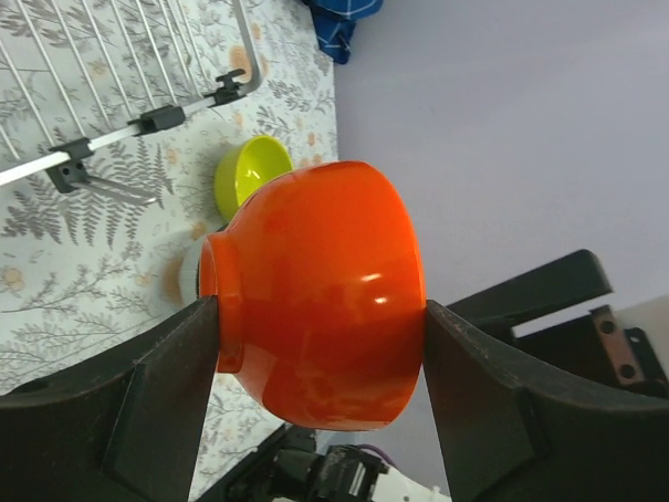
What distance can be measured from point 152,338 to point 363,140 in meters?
0.69

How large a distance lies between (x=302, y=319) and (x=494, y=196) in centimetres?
61.0

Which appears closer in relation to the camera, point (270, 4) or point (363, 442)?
point (270, 4)

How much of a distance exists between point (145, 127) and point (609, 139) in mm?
596

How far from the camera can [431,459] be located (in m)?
0.79

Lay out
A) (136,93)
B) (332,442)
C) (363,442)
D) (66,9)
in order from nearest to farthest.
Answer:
(66,9), (136,93), (332,442), (363,442)

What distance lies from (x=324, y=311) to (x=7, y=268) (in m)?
0.27

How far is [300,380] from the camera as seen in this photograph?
0.14 metres

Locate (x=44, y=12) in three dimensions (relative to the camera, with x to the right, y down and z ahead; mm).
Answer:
(-210, -173, 307)

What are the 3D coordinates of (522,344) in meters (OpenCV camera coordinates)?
(0.097, 0.048, 0.226)

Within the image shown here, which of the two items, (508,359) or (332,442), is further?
(332,442)

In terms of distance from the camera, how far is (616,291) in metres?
0.62

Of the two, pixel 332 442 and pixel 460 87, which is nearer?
pixel 460 87

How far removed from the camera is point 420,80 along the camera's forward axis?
27.44 inches

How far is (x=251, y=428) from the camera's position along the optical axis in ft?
1.75

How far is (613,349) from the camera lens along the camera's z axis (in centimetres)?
19.5

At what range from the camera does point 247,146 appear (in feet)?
1.43

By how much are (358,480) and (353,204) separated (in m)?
0.45

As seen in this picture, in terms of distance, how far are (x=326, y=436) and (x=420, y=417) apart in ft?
0.61

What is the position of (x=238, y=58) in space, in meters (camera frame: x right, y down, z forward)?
(-0.112, -0.224, 0.499)

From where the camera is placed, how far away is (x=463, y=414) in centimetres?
10.2

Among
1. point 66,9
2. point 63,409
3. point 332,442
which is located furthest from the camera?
point 332,442

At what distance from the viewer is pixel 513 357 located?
9.3cm
